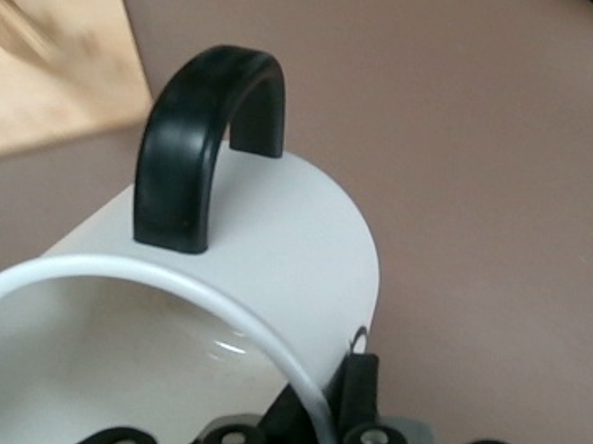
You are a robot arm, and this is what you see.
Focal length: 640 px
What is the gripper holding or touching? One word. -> Mug
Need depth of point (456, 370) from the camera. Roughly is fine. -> ~51 centimetres.
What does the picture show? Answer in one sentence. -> A white mug with a black handle lies tilted at a black gripper, above a plain brownish surface.
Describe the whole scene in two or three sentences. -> A white mug with a thick black handle fills the lower left, with its open rim and shiny inside visible. Black gripper parts are at its rim along the bottom edge. Behind it is a plain brownish surface, with a light wooden object in the top left corner.
